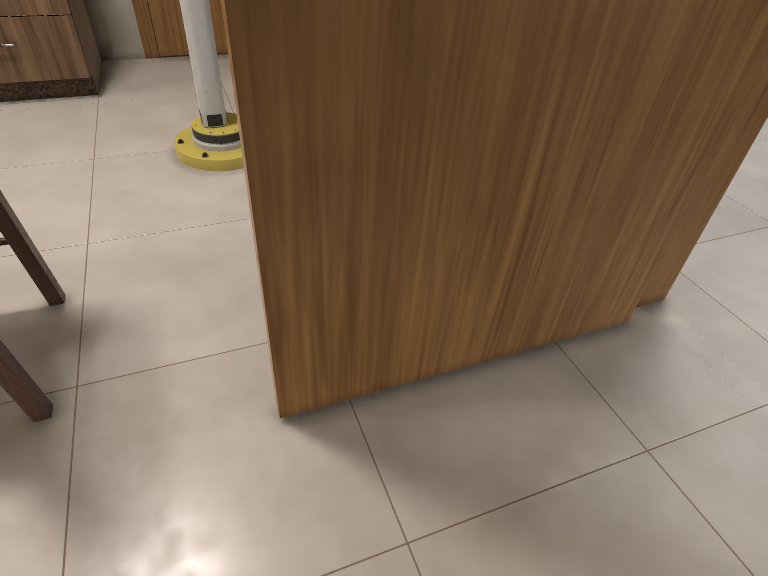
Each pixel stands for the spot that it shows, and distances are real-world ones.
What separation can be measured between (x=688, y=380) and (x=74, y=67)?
8.453 ft

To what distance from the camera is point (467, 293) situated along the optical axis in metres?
1.043

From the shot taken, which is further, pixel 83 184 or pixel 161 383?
pixel 83 184

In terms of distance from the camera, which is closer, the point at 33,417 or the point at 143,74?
the point at 33,417

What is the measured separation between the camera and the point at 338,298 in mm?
916

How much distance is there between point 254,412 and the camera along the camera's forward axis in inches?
43.26

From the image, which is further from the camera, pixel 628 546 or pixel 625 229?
pixel 625 229

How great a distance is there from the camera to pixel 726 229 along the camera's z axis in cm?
177.4

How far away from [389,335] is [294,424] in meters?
0.284

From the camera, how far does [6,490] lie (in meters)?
0.940

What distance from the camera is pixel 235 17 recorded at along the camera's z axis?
0.575 metres

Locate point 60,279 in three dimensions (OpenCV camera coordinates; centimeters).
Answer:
(-88.5, -2.3, 138.4)

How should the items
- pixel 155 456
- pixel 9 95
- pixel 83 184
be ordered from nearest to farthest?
pixel 155 456 < pixel 83 184 < pixel 9 95

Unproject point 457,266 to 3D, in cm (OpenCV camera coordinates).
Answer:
(14.2, -4.2, 97.9)

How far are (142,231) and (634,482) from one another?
1.484 m

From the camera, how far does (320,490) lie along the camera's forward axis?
0.975 meters

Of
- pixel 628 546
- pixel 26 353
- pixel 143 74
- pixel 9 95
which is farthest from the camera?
pixel 143 74

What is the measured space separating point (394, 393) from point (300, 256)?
0.472 m

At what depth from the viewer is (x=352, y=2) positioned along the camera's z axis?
2.001 feet

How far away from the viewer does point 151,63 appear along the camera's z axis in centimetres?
271.0

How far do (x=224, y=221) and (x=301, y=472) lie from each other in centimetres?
93.1

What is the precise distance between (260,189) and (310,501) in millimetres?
594

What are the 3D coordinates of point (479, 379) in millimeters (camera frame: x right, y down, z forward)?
(227, 218, 1204)
